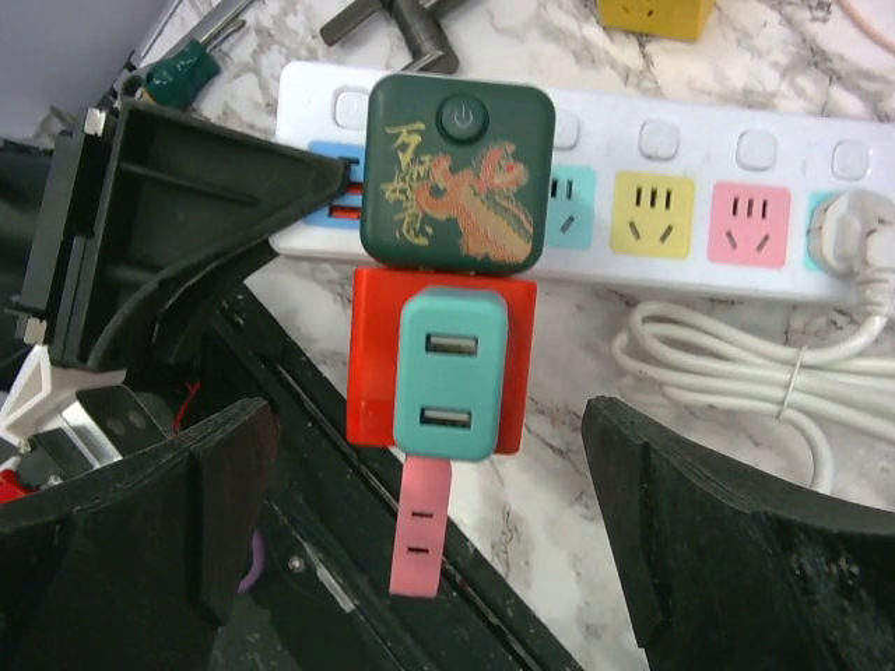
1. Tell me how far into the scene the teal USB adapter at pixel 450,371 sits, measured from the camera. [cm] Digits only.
13.3
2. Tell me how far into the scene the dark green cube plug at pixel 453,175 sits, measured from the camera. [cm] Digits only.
16.3
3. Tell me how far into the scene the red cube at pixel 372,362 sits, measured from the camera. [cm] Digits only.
17.5
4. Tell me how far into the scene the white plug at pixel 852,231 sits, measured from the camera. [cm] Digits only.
21.8
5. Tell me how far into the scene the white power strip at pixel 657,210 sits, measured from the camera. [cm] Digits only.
22.5
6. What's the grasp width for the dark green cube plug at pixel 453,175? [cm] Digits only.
5.5
